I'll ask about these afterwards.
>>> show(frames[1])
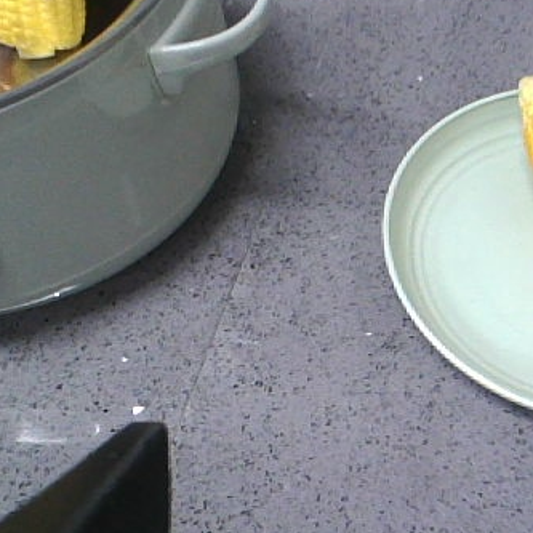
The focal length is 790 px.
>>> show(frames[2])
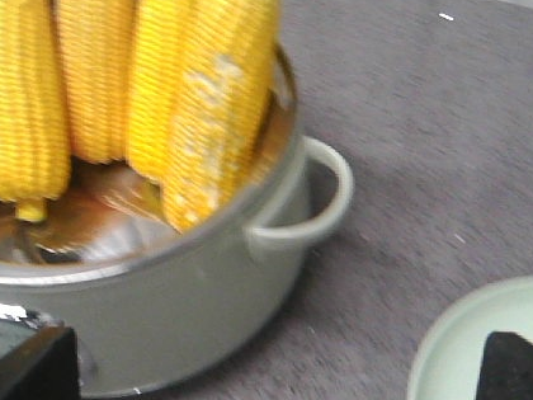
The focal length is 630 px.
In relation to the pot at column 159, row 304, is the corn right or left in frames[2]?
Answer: left
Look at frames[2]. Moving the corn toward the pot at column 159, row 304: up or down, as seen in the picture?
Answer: down
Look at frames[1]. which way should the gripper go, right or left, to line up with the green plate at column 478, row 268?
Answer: right
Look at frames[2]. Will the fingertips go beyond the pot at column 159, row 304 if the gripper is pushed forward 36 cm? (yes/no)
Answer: yes
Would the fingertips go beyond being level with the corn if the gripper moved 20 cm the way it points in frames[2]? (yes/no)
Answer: no
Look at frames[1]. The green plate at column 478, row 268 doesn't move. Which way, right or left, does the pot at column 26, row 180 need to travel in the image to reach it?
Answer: right
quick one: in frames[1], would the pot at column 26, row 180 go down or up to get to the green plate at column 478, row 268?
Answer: down
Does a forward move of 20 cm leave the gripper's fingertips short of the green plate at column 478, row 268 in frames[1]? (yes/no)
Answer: yes
